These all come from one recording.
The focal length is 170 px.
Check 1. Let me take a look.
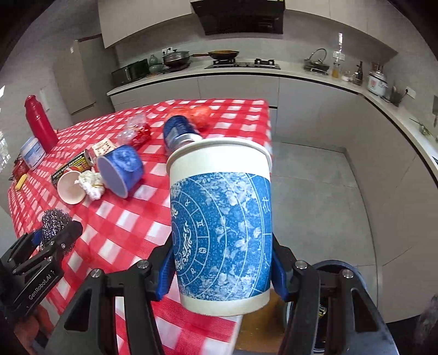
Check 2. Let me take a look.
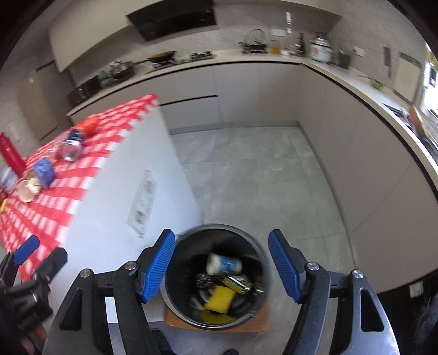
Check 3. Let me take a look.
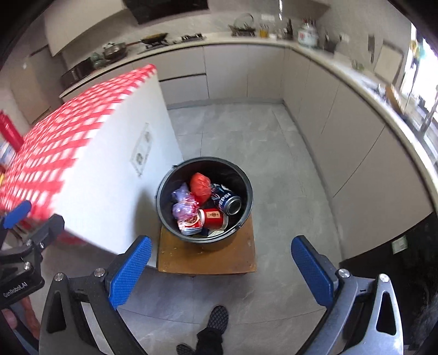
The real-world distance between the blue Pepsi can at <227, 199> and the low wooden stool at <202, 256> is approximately 9.9 in.
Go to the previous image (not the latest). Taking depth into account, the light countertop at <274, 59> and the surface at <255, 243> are 62.9 in apart.
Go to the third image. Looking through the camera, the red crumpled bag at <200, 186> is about 18.5 in away.
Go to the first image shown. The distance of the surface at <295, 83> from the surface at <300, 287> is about 64.4 in.
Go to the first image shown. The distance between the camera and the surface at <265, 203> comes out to 3.4 in.
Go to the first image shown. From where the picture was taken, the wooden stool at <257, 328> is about 16.3 in away.
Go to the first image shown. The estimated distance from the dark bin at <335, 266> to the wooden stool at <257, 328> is 13.2 in.
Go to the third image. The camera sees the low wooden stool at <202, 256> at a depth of 21.9 in.
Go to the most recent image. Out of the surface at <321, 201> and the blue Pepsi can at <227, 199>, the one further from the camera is the surface at <321, 201>.
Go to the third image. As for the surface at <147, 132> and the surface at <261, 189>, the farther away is the surface at <261, 189>.
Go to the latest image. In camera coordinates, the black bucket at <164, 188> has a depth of 17.0 in.
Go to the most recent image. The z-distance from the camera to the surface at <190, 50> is 48.1 in.
